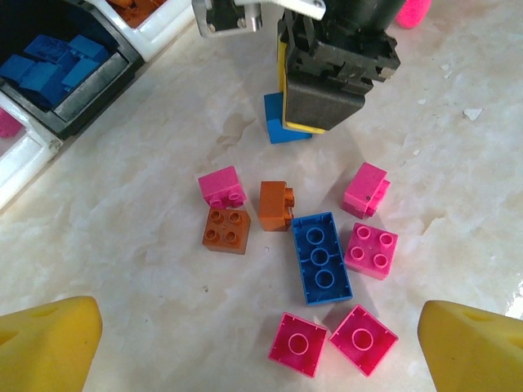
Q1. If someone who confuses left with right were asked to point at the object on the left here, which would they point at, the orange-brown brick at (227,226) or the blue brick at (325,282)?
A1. The blue brick.

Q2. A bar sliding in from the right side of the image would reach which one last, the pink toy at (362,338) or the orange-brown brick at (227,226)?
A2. The orange-brown brick.

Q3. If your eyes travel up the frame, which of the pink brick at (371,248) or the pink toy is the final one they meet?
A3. The pink brick.

